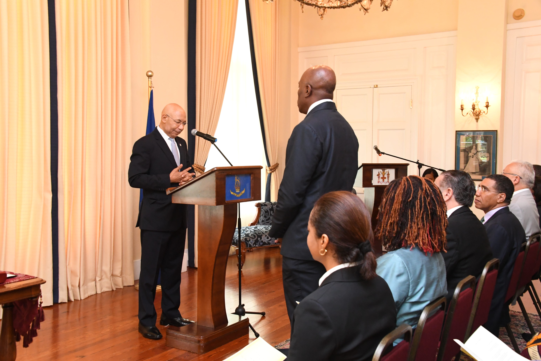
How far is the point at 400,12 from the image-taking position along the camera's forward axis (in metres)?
8.16

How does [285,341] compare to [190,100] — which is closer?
[285,341]

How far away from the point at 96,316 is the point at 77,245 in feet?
2.90

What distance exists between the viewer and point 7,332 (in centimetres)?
255

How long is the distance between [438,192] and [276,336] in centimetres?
225

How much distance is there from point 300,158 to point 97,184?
123 inches

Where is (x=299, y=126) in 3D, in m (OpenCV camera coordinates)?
(0.16, -0.30, 2.54)

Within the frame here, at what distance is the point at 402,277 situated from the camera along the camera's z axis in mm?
1835

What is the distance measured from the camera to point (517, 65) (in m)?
7.21

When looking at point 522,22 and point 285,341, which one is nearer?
point 285,341

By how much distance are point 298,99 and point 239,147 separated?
14.8ft

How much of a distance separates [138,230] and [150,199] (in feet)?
6.78

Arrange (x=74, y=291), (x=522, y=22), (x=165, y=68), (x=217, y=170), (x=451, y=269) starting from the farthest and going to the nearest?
(x=522, y=22), (x=165, y=68), (x=74, y=291), (x=217, y=170), (x=451, y=269)

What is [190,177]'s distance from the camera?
351 cm

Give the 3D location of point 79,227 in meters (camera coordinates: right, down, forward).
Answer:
(-1.97, 0.48, 4.68)

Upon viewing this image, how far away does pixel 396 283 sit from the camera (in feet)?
6.00

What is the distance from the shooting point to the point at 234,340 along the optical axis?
3592mm

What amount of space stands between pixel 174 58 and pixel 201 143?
3.92 ft

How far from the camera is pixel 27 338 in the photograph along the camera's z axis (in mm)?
2650

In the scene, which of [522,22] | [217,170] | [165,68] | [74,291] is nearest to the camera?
[217,170]

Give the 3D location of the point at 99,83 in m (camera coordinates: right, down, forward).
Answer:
(-1.82, -1.03, 4.81)

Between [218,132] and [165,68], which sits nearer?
[165,68]

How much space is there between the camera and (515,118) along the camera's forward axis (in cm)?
731
